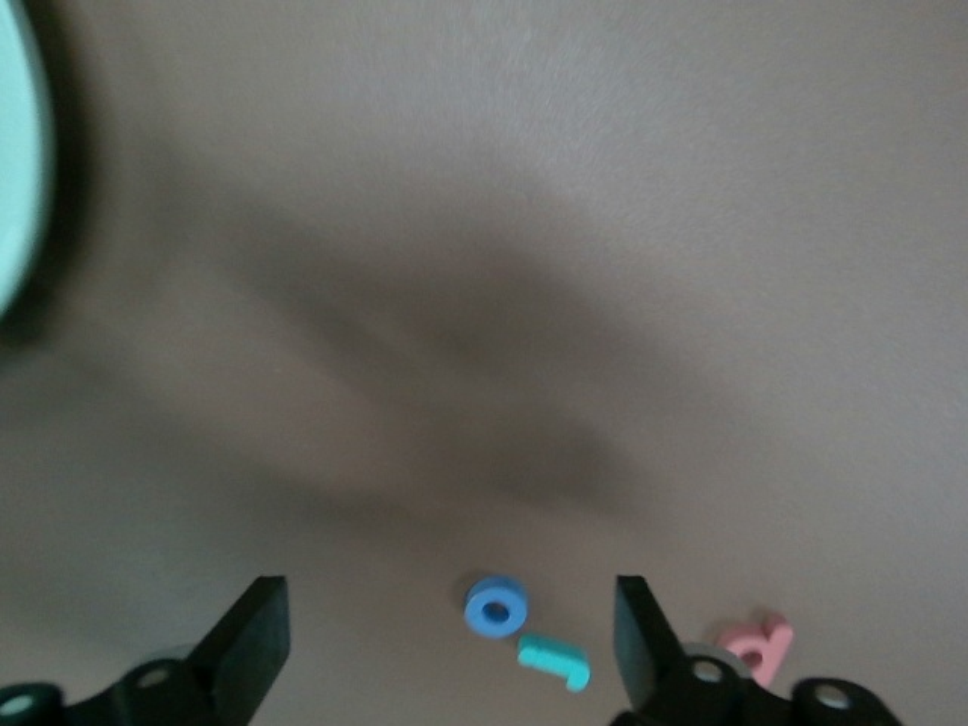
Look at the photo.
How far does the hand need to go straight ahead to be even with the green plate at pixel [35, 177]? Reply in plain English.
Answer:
Along the tool axis, the green plate sits beyond the tool tip by 1.2 centimetres.
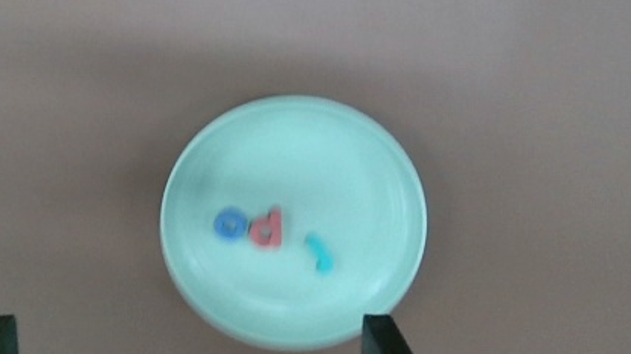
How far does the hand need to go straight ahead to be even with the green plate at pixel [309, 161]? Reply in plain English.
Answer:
Along the tool axis, the green plate sits beyond the tool tip by 28.6 centimetres.
